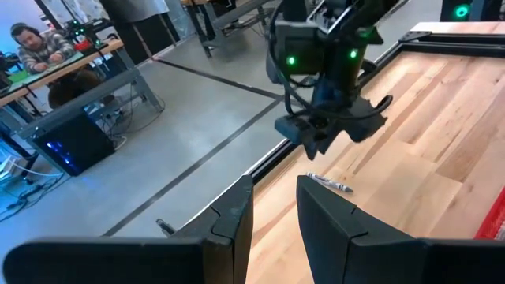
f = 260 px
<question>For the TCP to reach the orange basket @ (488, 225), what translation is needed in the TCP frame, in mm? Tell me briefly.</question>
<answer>About 258 mm right, 132 mm down and 146 mm forward.</answer>
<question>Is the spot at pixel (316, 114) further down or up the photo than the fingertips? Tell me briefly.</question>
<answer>In the photo, the spot at pixel (316, 114) appears further up.</answer>
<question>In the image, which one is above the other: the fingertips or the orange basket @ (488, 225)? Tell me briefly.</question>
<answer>The fingertips appear above the orange basket @ (488, 225) in the image.</answer>
